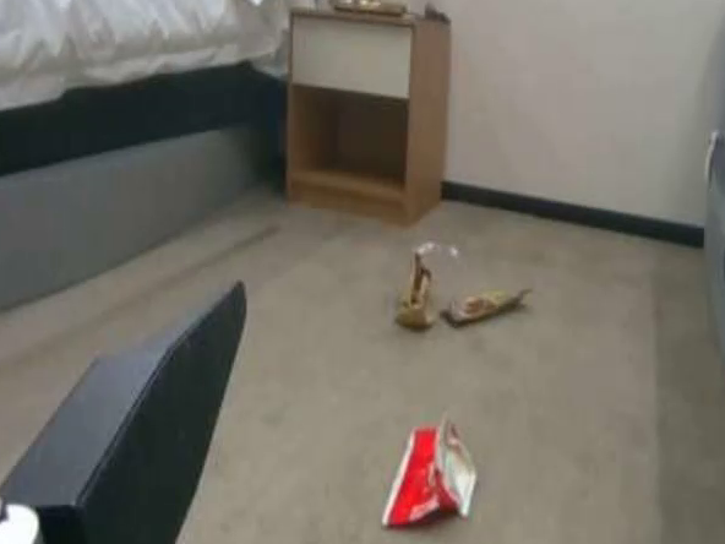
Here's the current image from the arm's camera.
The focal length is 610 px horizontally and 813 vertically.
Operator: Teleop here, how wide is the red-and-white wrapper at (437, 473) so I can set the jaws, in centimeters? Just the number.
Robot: 9.7
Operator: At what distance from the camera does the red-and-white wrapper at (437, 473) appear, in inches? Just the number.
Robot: 28.8
